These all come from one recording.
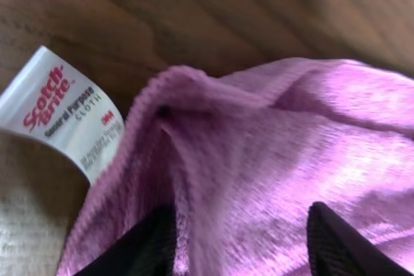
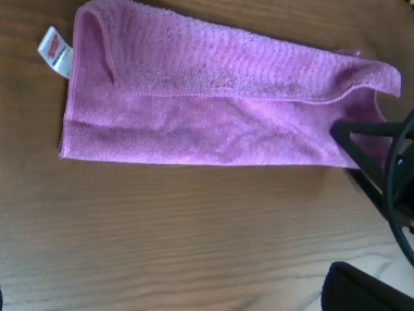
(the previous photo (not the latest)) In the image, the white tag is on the left.
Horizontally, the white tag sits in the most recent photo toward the left.
